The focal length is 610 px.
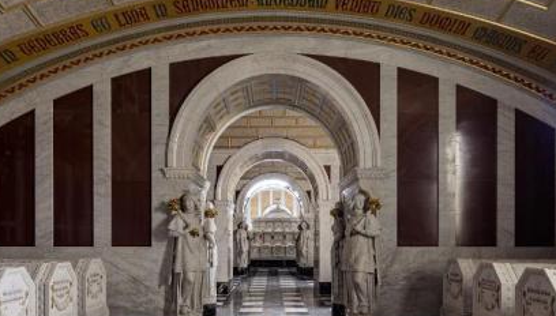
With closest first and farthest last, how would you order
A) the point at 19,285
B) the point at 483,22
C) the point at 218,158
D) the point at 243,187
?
1. the point at 19,285
2. the point at 483,22
3. the point at 218,158
4. the point at 243,187

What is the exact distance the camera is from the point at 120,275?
27.4 feet

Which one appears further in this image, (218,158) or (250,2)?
(218,158)

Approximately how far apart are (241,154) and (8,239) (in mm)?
7696

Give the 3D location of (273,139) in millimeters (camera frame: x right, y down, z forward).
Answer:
(-121, -460, 15403)

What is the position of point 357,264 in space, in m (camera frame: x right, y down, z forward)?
(1.05, 1.41, 8.03)

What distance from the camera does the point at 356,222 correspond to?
26.5ft

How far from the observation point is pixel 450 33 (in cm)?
839

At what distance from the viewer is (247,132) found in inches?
608

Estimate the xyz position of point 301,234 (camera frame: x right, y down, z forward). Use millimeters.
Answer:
(857, 2775, 21997)

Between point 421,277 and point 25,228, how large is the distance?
551 centimetres

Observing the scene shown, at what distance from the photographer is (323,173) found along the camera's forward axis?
15.5 meters

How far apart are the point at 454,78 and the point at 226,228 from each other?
8.03 metres

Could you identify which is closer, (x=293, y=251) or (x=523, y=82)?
(x=523, y=82)

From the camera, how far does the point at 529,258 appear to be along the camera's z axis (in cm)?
841

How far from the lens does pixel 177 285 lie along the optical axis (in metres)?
8.17

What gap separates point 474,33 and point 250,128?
25.9 feet

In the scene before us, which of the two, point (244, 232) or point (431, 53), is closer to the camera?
point (431, 53)

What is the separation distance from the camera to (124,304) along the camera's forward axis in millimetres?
8323

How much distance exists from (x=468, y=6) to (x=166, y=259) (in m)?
5.14

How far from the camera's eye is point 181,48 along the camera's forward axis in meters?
8.70

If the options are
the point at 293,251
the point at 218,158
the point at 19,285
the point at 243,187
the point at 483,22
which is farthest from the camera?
the point at 293,251

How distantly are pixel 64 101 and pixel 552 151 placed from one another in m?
6.82
